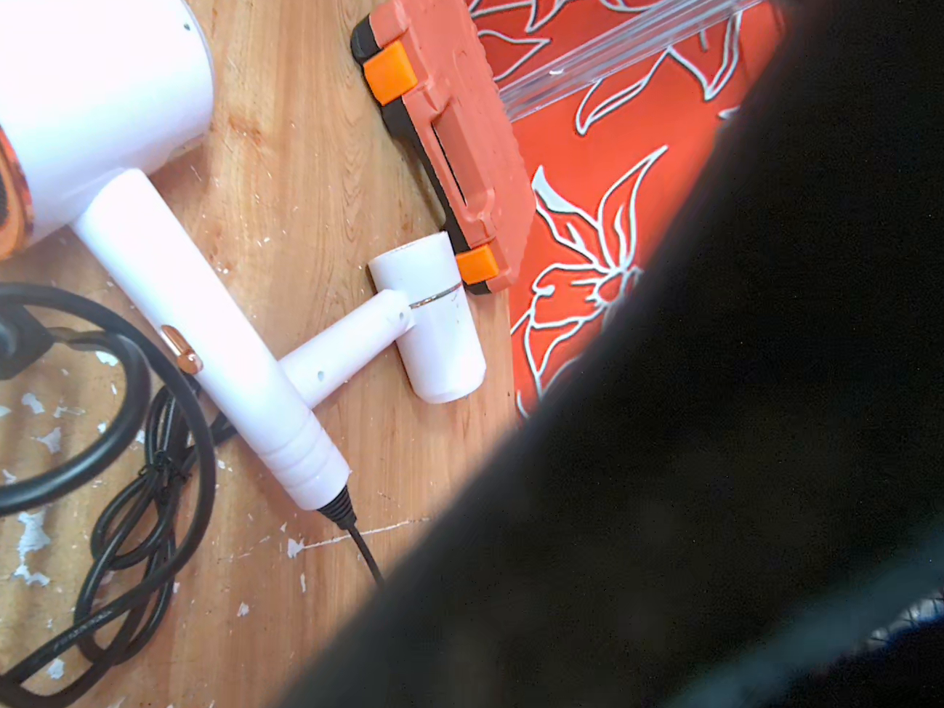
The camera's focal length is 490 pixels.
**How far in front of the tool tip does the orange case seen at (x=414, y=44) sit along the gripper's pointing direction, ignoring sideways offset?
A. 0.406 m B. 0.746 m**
A.

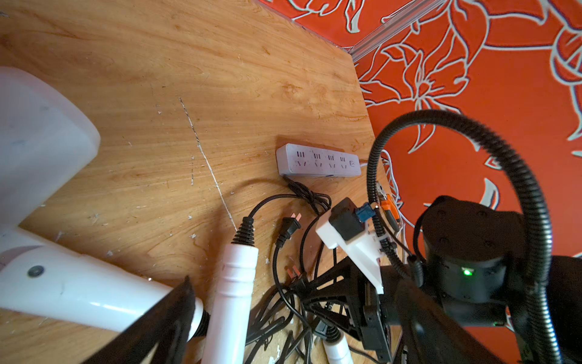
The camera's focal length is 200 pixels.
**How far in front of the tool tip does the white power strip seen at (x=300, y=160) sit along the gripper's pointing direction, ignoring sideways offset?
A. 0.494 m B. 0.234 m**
B.

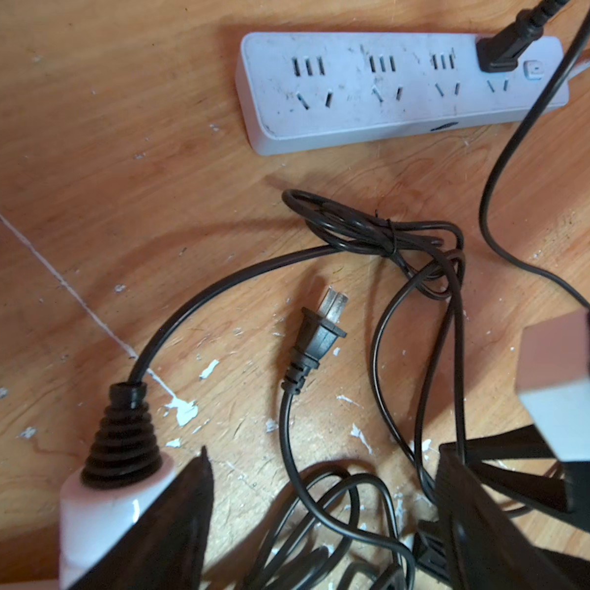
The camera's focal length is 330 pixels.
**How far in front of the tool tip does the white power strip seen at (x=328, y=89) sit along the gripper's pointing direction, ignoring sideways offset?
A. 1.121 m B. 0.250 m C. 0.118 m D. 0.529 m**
C.

